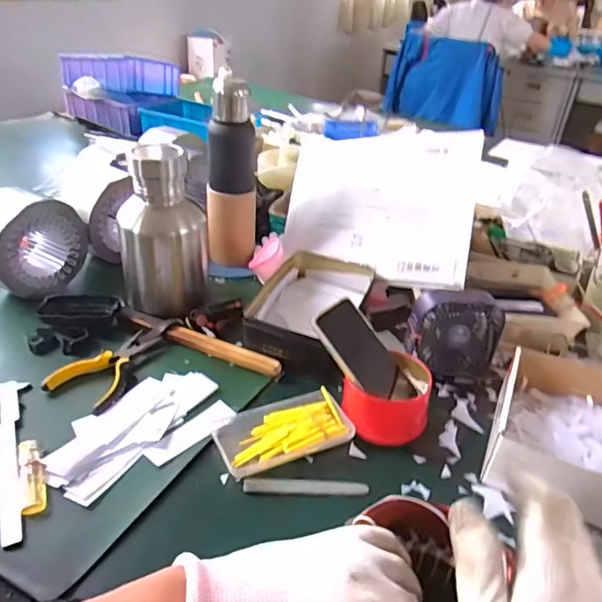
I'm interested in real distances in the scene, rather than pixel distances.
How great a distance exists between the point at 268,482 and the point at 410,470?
0.16 meters

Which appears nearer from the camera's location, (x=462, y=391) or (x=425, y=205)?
(x=462, y=391)

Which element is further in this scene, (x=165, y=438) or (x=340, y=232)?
(x=340, y=232)

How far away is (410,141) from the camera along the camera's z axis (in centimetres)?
85.0

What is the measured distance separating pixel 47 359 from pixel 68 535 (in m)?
0.28

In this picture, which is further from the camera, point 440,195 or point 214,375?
point 440,195

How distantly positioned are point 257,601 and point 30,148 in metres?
1.53

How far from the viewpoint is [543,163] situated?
3.471 feet

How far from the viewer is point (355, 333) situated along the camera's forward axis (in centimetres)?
64.0

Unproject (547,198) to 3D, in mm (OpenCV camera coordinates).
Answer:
(512, -213, 1087)

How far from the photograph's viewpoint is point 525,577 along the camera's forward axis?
26.9 cm

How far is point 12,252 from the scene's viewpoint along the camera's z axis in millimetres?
745

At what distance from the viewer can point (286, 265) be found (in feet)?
2.77

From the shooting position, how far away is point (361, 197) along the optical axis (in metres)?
0.87

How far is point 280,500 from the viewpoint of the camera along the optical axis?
0.55 metres

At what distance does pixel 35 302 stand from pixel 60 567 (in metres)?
0.43

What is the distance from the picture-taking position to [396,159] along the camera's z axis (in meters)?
0.86

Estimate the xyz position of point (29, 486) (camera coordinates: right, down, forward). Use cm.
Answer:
(-26.9, 18.3, 52.2)

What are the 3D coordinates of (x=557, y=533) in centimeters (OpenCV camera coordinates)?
(13.8, 12.5, 27.8)

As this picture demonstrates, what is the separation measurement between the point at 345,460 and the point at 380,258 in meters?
0.36

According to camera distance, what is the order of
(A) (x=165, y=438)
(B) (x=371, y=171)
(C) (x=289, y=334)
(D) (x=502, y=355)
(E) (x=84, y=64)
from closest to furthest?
(A) (x=165, y=438)
(C) (x=289, y=334)
(D) (x=502, y=355)
(B) (x=371, y=171)
(E) (x=84, y=64)

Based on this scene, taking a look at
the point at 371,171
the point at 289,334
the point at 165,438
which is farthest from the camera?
the point at 371,171

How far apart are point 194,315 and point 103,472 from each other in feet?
0.90
